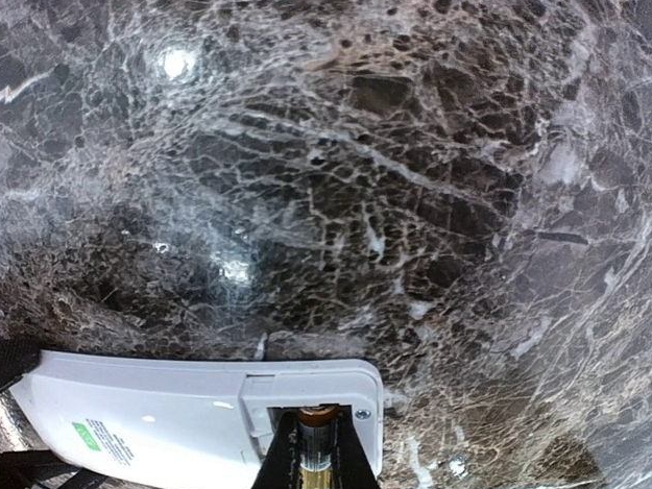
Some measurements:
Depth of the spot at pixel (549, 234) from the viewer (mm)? 79 millimetres
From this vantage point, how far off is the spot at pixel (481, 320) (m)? 0.089 metres
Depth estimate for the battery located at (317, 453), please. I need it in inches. 3.5 inches
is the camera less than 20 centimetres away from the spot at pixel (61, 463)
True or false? true
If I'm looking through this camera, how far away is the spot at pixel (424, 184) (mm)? 77 millimetres
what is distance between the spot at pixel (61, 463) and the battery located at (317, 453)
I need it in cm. 12.4 centimetres
